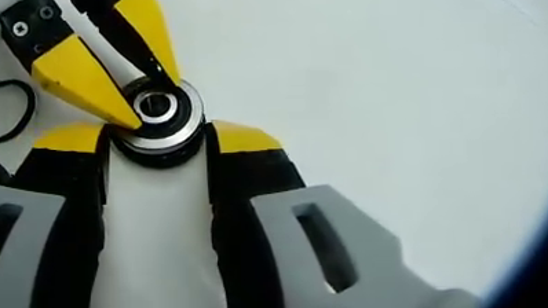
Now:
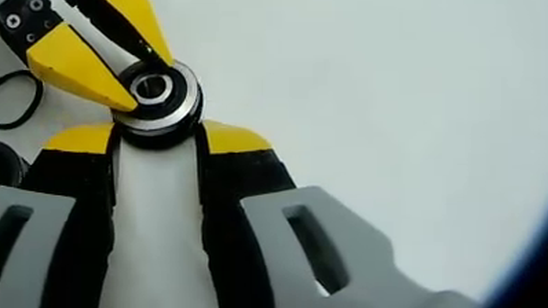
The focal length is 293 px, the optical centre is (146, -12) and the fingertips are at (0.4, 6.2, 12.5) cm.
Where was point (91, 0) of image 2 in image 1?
[104, 11]
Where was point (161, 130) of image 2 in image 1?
[163, 150]
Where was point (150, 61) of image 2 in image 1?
[157, 78]
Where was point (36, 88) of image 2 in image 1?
[28, 100]
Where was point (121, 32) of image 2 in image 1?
[131, 46]
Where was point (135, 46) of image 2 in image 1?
[144, 61]
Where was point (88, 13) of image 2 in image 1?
[98, 22]
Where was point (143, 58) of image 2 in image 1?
[150, 74]
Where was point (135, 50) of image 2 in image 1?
[143, 65]
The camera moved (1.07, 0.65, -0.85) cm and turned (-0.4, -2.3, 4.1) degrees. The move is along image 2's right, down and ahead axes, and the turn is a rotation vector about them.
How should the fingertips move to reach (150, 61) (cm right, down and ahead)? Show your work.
Match in image 1: (157, 78)
Lens distortion: small
With the camera's turn undone = (157, 78) rotated by (0.4, 2.3, -4.1) degrees = (175, 75)
Shift in x = 175 − 150 = 25 px
Pixels from centre = 175 − 146 = 29 px
Depth = (focal length × move right − pixels from centre × move ahead) / shift = (293 × 1.07 − 29 × (-0.85)) / 25 = (313.51 − (-24.65)) / 25 = 338.16 / 25 = 13.5 cm
Right of the camera = (x − centre x) × depth / focal length = (150 − 146) × 13.5 / 293 = 0.2 cm
Down from the camera = (y − centre y) × depth / focal length = (61 − (-12)) × 13.5 / 293 = 3.4 cm
Offset = (right, down, depth) − fingertips = (0.2, 3.4, 13.5) − (0.4, 6.2, 12.5) = (-0.2, -2.8, 1.0) cm
Would closing now pinch that exact spot? no
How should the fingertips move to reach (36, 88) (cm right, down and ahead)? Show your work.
Match in image 1: (28, 100)
Lens distortion: too large to triangulate
Depth ≈ 16.3 cm
Right of the camera ≈ -6.7 cm
Down from the camera ≈ 6.2 cm
Offset = (right, down, depth) − fingertips = (-6.7, 6.2, 16.3) − (0.4, 6.2, 12.5) = (-7.1, 0.0, 3.8) cm
Would closing now pinch that exact spot? no
